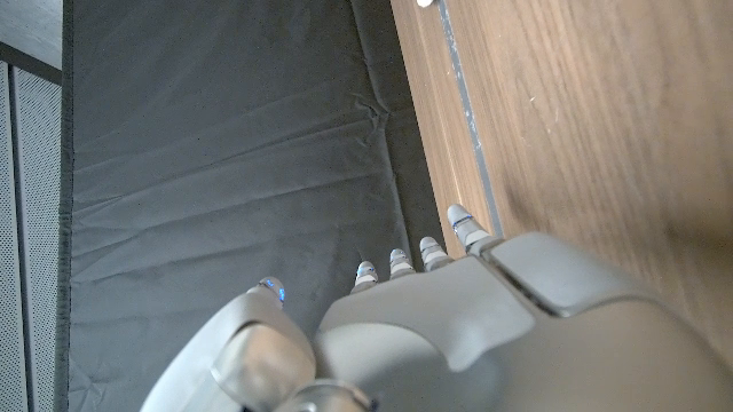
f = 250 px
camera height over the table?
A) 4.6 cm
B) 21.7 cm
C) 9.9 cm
C
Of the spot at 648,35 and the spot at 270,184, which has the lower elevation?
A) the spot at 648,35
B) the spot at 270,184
A
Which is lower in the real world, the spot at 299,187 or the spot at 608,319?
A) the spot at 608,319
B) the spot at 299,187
A
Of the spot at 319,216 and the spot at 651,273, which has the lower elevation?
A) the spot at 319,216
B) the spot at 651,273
B
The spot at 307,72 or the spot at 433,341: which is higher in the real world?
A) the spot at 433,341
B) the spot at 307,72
B
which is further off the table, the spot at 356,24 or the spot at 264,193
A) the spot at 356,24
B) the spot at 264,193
B
